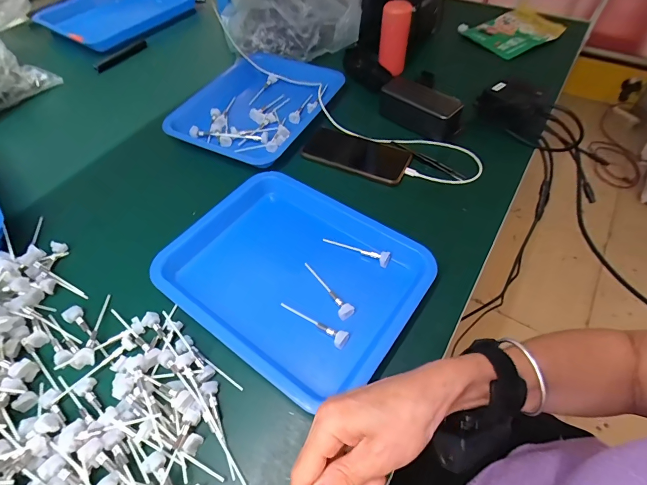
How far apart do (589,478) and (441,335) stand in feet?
0.640

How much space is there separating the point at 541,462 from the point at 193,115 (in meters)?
0.708

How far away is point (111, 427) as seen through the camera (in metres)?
0.323

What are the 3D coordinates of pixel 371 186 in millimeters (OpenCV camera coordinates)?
(71, -84, 532)

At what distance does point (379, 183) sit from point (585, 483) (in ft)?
1.297

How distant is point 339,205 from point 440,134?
236mm

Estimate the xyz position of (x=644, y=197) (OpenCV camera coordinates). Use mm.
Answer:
(1481, -208, 1639)

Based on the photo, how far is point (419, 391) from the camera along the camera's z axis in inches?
9.54

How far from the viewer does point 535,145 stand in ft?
1.894

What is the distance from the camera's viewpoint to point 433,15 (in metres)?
0.736

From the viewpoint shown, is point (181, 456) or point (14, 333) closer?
point (181, 456)

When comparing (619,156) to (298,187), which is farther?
(619,156)

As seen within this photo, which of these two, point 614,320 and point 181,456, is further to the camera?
point 614,320

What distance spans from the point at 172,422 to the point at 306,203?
0.982 ft

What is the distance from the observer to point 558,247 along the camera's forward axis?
1.430 metres

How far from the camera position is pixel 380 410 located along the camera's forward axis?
0.776 feet

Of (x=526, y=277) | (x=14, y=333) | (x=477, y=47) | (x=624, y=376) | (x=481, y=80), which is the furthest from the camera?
(x=526, y=277)

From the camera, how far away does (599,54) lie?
2.166 m

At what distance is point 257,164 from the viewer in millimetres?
534

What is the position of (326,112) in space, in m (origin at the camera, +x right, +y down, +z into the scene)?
(0.005, -0.219, 0.601)

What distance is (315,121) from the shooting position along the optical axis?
0.601m

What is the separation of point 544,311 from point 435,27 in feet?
3.373

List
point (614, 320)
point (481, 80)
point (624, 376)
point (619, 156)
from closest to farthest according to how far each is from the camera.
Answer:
1. point (624, 376)
2. point (481, 80)
3. point (614, 320)
4. point (619, 156)
